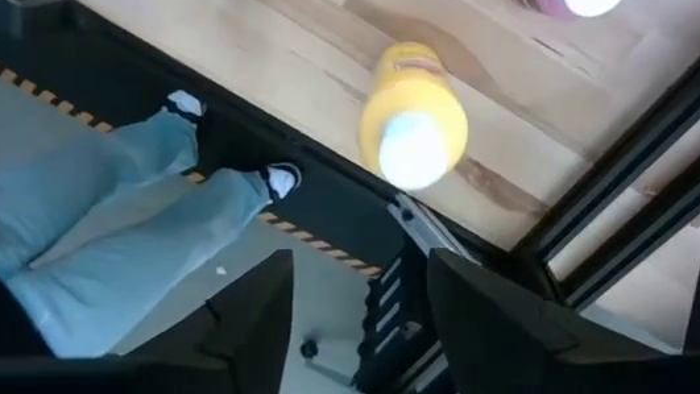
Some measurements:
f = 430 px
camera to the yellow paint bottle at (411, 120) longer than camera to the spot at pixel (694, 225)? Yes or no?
no
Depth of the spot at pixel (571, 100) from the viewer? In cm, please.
31.1 cm
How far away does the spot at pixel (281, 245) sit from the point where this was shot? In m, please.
1.450 m
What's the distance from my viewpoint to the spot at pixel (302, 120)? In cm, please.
33.9 cm
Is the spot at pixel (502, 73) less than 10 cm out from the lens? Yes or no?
no
